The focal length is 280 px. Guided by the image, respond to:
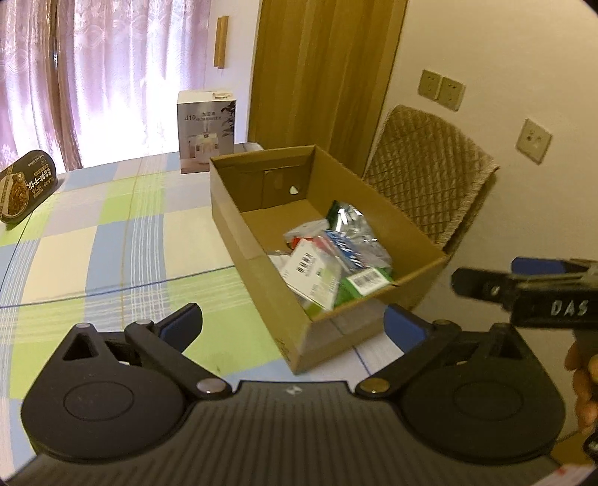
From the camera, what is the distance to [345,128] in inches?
36.62

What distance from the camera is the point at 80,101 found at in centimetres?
100.8

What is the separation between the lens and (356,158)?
41.20 inches

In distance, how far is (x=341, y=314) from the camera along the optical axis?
0.831ft

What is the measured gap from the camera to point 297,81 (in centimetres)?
73.2

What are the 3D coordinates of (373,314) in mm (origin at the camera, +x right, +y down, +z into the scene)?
(90, 87, 301)

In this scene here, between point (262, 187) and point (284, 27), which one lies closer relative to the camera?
point (262, 187)

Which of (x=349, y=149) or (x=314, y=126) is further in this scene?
(x=349, y=149)

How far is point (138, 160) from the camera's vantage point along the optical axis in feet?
2.17

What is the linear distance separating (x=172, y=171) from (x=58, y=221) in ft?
1.03

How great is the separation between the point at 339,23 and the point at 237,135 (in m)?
0.49

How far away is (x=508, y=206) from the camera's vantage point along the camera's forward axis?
0.59 m

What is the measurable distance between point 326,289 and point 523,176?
628 millimetres

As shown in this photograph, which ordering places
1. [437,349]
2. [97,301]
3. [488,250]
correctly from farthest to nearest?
[488,250]
[97,301]
[437,349]

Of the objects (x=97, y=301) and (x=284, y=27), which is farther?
(x=284, y=27)

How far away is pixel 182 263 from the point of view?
1.416 feet

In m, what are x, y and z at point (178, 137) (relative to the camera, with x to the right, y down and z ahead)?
(-0.263, -0.230, 0.567)

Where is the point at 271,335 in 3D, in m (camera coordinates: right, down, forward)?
(-0.031, 0.129, 0.355)

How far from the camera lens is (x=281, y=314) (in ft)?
0.94

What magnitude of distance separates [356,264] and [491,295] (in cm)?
21.6

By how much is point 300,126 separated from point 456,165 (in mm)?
491

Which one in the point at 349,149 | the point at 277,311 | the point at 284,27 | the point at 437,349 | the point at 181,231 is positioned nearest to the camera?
the point at 437,349

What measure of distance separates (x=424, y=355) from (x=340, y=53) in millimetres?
891
